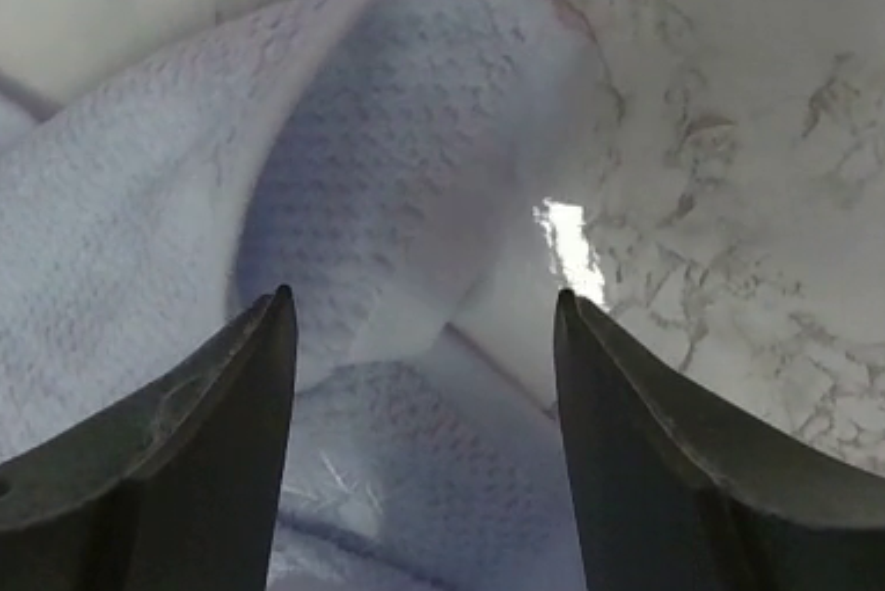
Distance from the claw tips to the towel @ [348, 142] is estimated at 1.5 in.
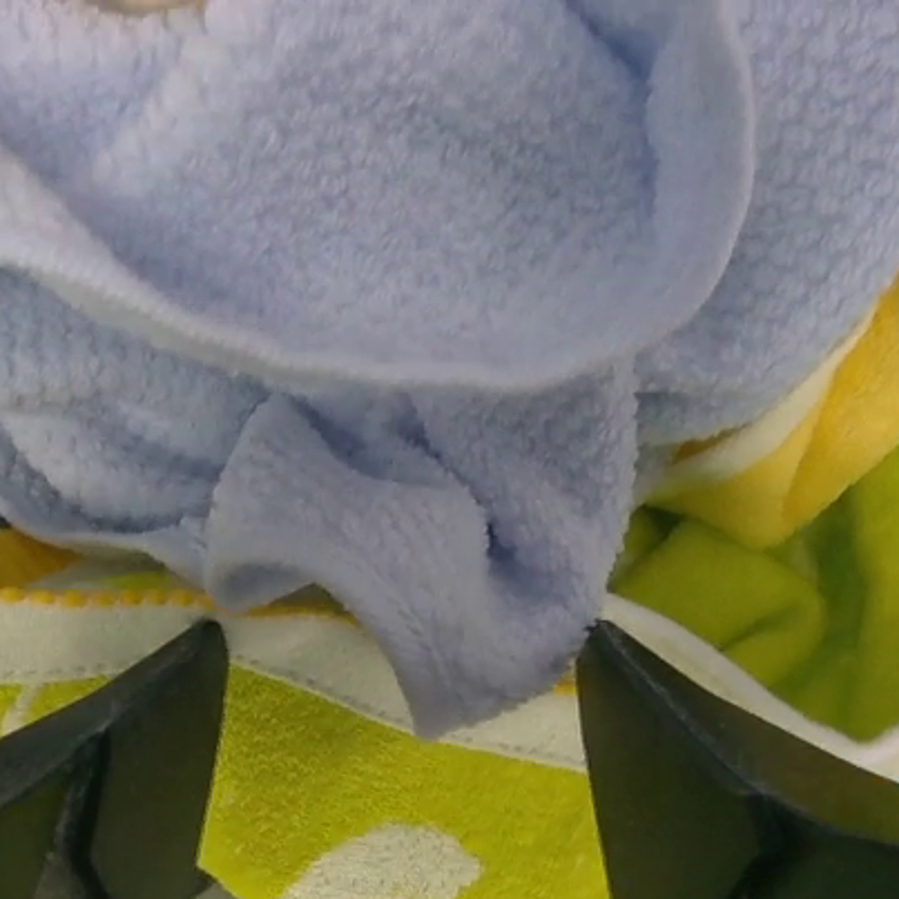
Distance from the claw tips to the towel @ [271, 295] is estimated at 2.6 in.
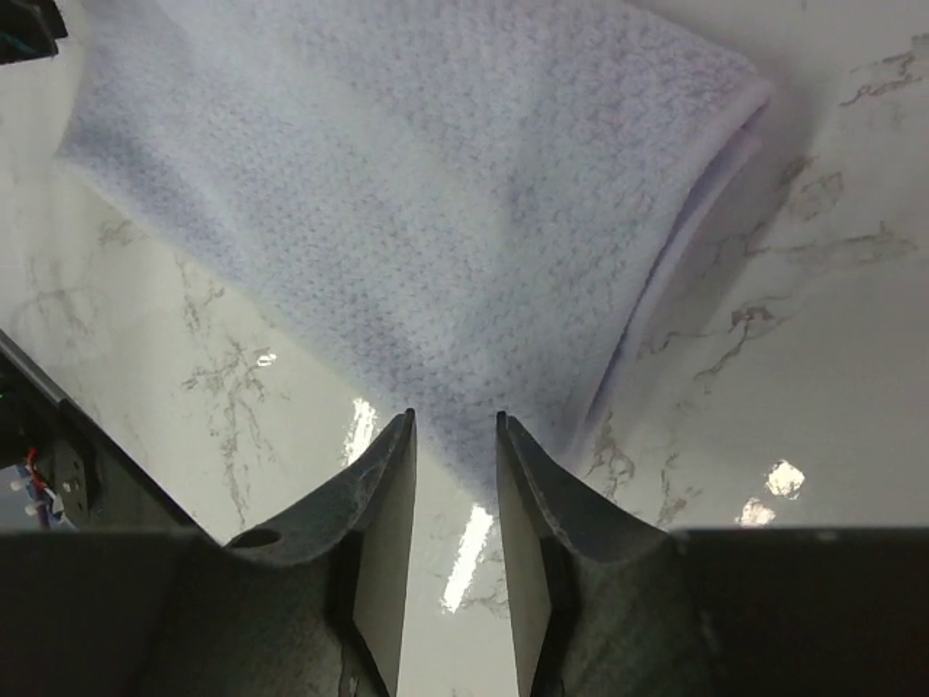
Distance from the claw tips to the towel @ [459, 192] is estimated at 2.6 in.
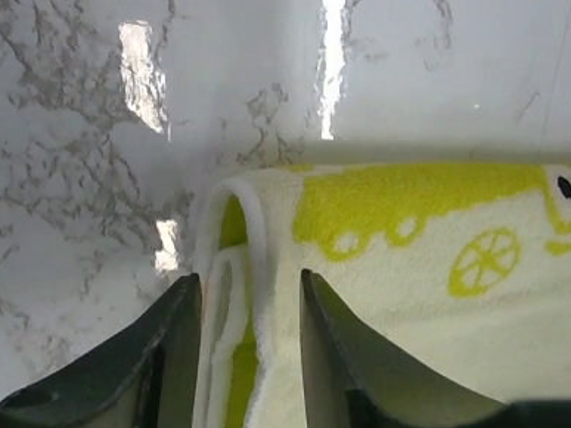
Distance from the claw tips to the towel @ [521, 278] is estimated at 4.7 in.
